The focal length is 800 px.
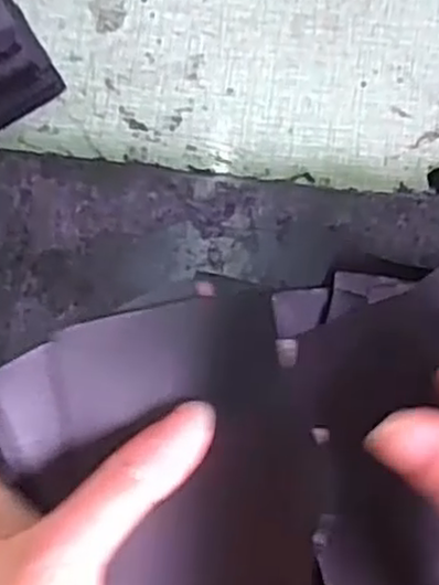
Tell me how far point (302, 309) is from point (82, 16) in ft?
0.644

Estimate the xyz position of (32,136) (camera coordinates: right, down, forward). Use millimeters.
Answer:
(-87, -72, 394)

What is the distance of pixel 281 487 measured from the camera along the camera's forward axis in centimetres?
27.3

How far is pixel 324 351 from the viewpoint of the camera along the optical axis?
0.943 ft

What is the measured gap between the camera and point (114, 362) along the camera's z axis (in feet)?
0.794

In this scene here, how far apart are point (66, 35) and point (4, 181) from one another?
0.294ft

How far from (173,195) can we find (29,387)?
0.476 ft

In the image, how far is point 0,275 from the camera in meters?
0.354

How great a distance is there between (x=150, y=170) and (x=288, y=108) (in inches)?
3.15

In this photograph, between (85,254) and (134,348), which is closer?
(134,348)

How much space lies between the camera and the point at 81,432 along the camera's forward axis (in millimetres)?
240

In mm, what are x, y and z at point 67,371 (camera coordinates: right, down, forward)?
(-44, 23, 238)

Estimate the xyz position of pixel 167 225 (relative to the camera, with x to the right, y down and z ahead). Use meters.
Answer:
(-0.022, -0.028, 0.355)

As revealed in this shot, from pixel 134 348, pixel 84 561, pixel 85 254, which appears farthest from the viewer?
pixel 85 254

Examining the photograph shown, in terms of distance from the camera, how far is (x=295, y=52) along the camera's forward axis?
400 mm

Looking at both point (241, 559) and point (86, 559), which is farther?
point (241, 559)

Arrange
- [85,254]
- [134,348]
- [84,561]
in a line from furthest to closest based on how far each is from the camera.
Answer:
1. [85,254]
2. [134,348]
3. [84,561]

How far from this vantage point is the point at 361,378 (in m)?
0.297

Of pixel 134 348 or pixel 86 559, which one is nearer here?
pixel 86 559

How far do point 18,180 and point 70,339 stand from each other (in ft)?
0.477

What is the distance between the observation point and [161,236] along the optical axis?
0.354 metres

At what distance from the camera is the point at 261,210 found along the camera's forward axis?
356 millimetres

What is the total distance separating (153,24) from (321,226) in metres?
0.136
